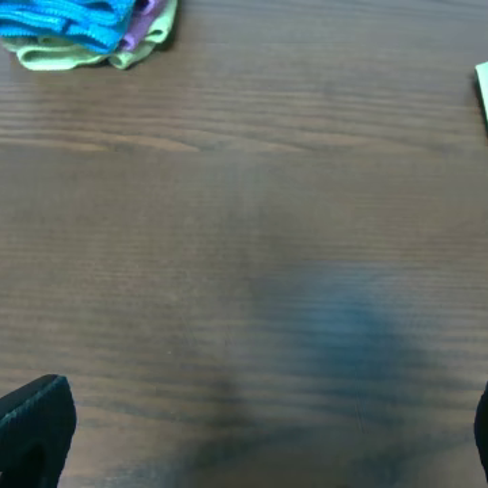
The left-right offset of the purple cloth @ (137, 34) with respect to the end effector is 4.2 in left.
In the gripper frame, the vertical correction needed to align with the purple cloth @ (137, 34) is 2.7 in up.
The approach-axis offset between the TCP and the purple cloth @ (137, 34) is 12.3 in.
